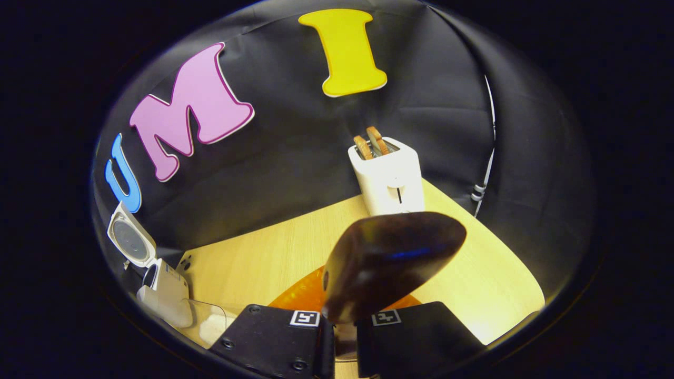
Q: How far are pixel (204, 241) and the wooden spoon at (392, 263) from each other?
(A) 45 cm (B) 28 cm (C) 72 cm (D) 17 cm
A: (C)
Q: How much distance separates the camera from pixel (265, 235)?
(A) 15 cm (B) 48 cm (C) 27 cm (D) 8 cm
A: (B)
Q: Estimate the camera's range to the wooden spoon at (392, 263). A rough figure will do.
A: 5 cm
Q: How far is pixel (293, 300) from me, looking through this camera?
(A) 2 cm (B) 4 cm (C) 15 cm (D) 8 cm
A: (D)
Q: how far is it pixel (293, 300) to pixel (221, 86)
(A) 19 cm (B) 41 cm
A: (B)
